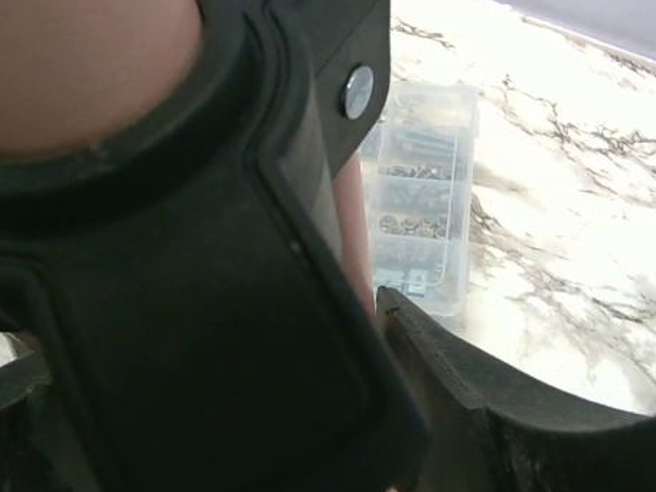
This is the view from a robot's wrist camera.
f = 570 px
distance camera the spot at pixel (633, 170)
Around 44.2 centimeters.
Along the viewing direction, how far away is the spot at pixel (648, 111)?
Around 47.5 centimeters.
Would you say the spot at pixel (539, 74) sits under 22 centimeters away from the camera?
No.
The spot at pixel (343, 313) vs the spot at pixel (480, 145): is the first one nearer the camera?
Yes.
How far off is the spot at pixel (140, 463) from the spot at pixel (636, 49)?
Around 58.2 centimeters.
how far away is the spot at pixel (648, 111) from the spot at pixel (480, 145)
Around 14.0 centimeters.
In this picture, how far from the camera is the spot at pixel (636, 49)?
Around 51.8 centimeters.
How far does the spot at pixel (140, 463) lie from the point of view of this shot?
Around 6.1 centimeters.
